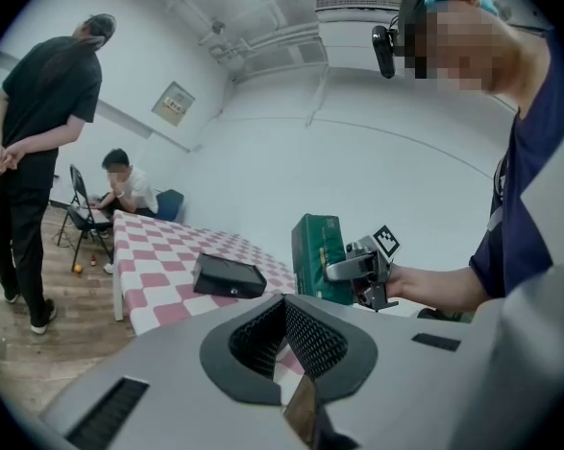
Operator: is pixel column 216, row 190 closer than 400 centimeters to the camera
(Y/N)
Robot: Y
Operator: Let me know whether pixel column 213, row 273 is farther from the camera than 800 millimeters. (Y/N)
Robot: N
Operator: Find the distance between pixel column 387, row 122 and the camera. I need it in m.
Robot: 0.950
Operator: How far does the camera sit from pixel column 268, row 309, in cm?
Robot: 8.6
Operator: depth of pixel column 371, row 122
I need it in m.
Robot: 1.014
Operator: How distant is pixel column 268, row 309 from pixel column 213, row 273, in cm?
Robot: 39.7
